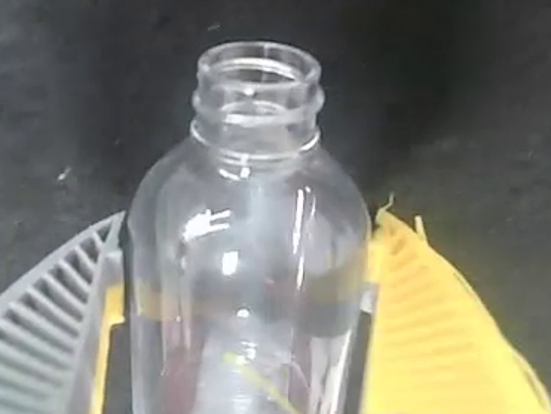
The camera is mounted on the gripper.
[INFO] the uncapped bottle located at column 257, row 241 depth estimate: 10.6 centimeters
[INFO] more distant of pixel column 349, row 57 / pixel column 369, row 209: pixel column 369, row 209
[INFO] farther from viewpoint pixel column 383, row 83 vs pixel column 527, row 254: pixel column 527, row 254
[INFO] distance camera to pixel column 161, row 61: 11.2 centimeters
